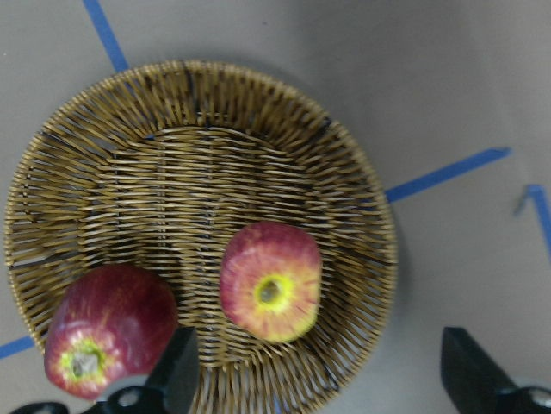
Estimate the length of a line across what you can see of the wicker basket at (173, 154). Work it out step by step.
Real size: about 24.9 cm
Edges: (22, 159), (388, 308)
Apparent size = sqrt((388 - 22)^2 + (308 - 159)^2) = 395 px
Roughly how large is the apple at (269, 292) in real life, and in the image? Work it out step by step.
Real size: about 6.8 cm
Edges: (266, 339), (274, 222)
Apparent size = sqrt((274 - 266)^2 + (339 - 222)^2) = 117 px
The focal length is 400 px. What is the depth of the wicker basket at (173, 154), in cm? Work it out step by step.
Depth = focal length * real size / apparent size = 400 * 24.9 / 395 = 25.2 cm
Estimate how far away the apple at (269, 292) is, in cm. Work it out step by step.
Depth = focal length * real size / apparent size = 400 * 6.8 / 117 = 23.2 cm
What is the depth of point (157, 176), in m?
0.279
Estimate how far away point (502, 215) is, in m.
0.290
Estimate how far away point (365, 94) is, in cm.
27.2
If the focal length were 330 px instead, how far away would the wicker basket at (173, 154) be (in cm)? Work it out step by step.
Depth = focal length * real size / apparent size = 330 * 24.9 / 395 = 20.8 cm
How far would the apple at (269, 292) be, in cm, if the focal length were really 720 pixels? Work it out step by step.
Depth = focal length * real size / apparent size = 720 * 6.8 / 117 = 41.8 cm
